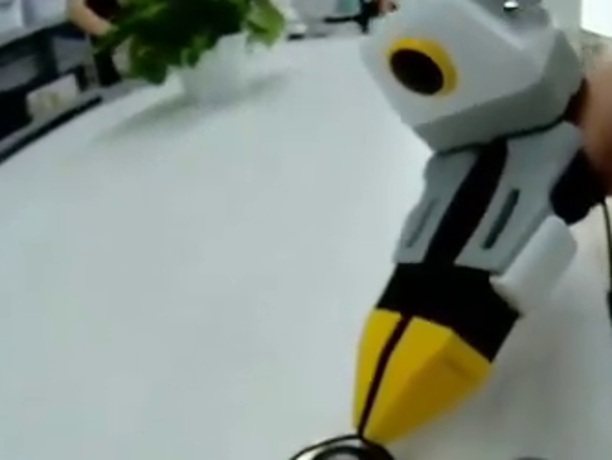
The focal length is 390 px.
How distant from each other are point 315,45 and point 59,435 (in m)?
1.505

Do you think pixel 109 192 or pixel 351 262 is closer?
pixel 351 262

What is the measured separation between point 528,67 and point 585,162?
0.144 ft

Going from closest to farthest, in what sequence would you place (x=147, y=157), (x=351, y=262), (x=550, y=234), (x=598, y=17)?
(x=550, y=234) < (x=351, y=262) < (x=147, y=157) < (x=598, y=17)

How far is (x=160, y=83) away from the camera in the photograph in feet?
2.256

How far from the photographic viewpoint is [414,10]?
121 millimetres

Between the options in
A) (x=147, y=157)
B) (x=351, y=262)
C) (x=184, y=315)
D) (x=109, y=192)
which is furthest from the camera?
(x=147, y=157)

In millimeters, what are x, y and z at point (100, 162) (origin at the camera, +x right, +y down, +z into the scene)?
(-315, -115, 541)

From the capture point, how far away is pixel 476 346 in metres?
0.112

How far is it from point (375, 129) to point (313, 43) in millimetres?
1207

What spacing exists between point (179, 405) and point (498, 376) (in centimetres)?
16.3

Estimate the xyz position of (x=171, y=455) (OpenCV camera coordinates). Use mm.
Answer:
(-65, 101, 152)

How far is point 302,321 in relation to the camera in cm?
21.7

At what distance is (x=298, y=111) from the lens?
1.901 feet

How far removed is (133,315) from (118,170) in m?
0.320

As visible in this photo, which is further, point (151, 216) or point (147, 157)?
point (147, 157)

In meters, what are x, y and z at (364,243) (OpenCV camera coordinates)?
(0.041, 0.009, 0.272)

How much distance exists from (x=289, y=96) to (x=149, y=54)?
0.930ft

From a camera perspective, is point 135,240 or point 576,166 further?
point 135,240

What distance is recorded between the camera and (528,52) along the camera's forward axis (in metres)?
0.106

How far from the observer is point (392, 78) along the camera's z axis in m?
0.146

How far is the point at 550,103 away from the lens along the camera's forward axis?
0.371 ft

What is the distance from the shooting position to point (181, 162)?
0.462 metres
